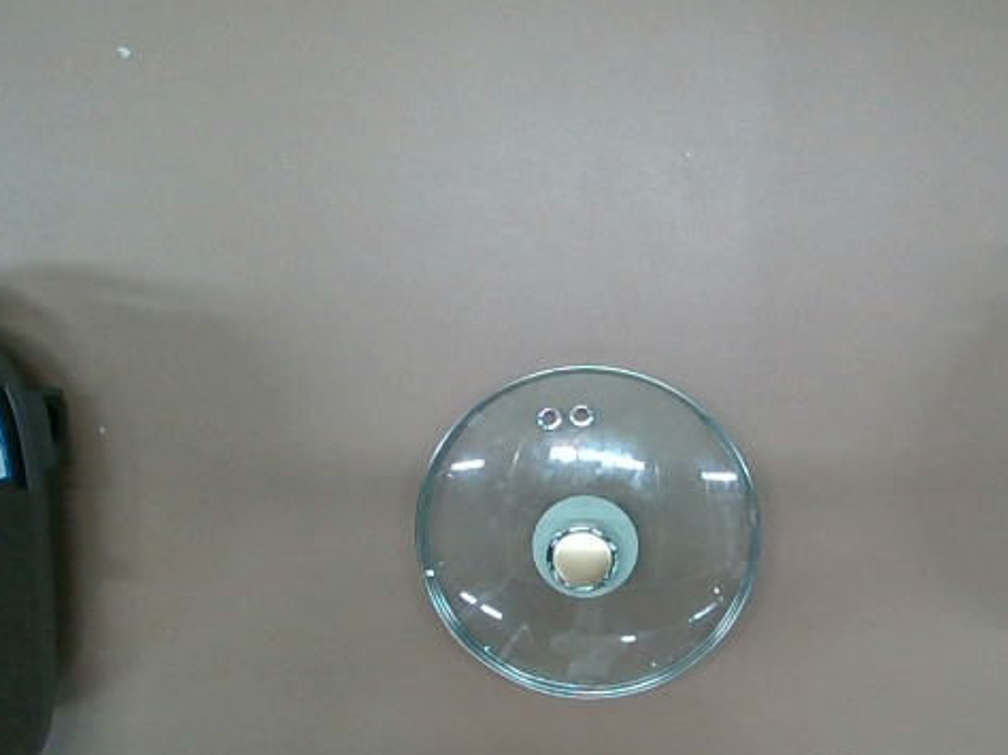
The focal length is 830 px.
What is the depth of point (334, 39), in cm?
51.9
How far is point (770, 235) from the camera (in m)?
0.544
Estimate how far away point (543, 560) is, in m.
0.559
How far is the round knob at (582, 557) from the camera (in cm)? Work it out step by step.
Real size ≈ 4.1 cm
Edges: (561, 536), (604, 580)
Size in pixels = √((604 − 561)² + (580 − 536)²) = 62 px
Distance from the camera = focal length × real size ÷ size in pixels = 830 × 4.1 ÷ 62 = 54.9 cm
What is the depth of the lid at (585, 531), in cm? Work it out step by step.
Real size ≈ 24.0 cm
Edges: (417, 531), (758, 531)
Size in pixels = 758 − 417 = 341 px
Distance from the camera = focal length × real size ÷ size in pixels = 830 × 24.0 ÷ 341 = 58.4 cm
